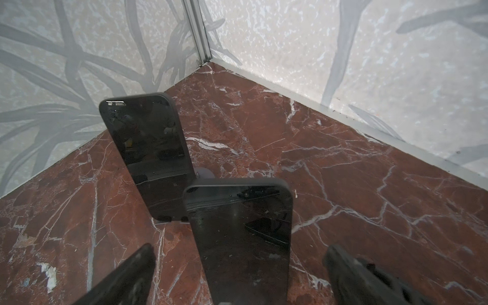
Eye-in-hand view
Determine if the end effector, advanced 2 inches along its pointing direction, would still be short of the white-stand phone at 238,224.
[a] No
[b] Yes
a
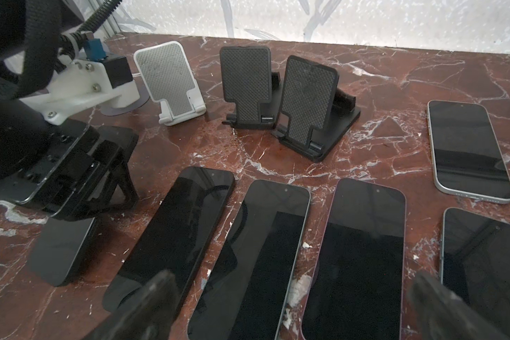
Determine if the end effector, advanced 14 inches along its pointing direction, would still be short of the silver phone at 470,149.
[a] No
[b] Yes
a
